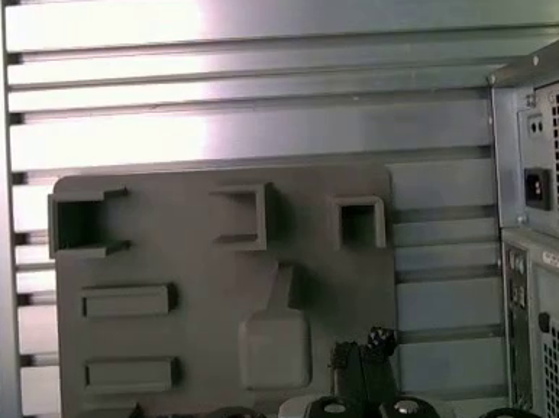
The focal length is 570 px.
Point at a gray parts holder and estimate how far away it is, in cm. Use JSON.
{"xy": [210, 287], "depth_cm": 36.8}
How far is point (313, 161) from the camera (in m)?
0.38
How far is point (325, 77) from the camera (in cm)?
38.2
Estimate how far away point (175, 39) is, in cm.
38.1
